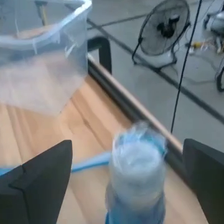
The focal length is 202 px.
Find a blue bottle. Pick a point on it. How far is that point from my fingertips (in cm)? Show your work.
Where the fingertips would meet: at (129, 147), depth ≈ 10.9 cm
Blue bottle: at (137, 171), depth ≈ 9.8 cm
Forward = object depth - fingertip depth = 9.8 - 10.9 = -1.1 cm
Right of the fingertips ≈ 0.3 cm
Down from the fingertips ≈ 1.0 cm
Distance = √(forward² + right² + down²) = √((-1.1)² + 0.3² + 1.0²) = 1.5 cm
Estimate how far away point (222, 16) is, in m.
2.425
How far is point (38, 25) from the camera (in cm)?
42.9
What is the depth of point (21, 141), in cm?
32.2
